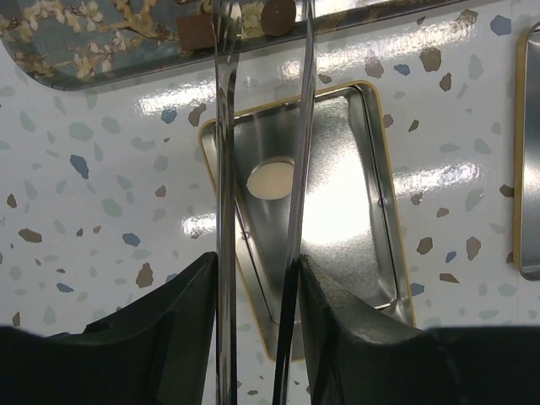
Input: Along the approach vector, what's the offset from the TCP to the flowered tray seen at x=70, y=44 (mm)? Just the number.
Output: 168
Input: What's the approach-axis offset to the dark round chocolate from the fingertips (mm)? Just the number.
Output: 152
